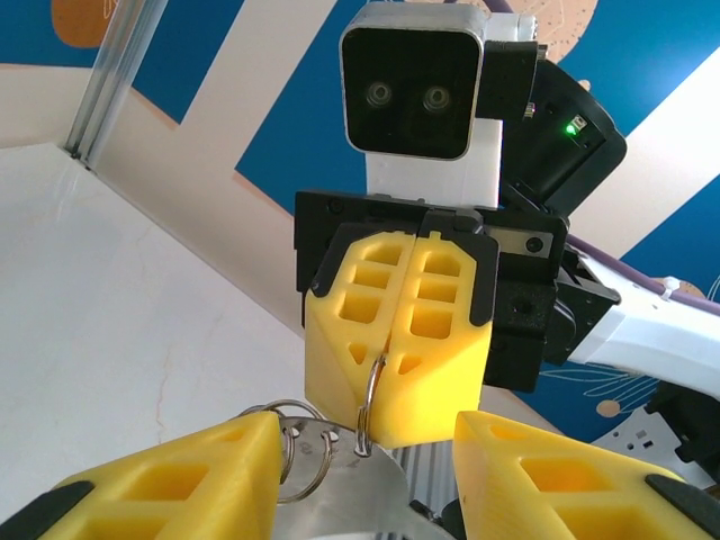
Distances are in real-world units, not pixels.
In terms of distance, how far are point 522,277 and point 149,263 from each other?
1.925 feet

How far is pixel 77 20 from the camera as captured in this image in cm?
58.4

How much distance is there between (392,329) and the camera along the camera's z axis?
0.114 m

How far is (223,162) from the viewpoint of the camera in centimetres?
71.8

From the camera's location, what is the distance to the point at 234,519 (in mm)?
65

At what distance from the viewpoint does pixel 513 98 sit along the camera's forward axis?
0.138 m

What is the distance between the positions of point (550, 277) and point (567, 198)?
0.078m

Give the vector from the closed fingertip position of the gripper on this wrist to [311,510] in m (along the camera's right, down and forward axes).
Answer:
(-0.013, 0.021, 0.009)

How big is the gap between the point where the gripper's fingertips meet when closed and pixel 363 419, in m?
0.006

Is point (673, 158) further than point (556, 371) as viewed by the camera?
No

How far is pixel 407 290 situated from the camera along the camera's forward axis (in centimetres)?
12.3

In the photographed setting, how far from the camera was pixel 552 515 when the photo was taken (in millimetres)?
56

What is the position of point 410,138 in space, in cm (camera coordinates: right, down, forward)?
(1.6, -4.3, 14.7)

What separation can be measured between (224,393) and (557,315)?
0.431m

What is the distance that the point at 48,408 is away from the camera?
0.412m

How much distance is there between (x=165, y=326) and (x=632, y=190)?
0.653 metres

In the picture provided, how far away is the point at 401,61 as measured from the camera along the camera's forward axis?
13.1 centimetres

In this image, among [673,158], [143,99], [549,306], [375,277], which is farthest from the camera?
[143,99]

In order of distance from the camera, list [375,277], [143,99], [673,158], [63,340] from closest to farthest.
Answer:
[375,277] → [63,340] → [673,158] → [143,99]

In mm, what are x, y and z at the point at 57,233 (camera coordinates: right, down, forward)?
(-391, -46, 566)

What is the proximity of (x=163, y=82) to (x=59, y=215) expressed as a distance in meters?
0.261

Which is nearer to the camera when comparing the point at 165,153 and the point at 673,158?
the point at 673,158

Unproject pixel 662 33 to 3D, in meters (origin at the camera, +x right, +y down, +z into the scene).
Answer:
(0.367, -0.288, 0.533)

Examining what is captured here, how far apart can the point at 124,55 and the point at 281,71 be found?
248 mm

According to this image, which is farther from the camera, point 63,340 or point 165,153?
point 165,153

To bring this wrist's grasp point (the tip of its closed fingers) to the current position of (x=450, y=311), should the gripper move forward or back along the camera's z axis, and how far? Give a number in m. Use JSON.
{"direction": "forward", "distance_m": 0.024}

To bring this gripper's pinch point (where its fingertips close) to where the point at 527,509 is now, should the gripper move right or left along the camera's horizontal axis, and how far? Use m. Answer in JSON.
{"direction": "right", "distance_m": 0.020}
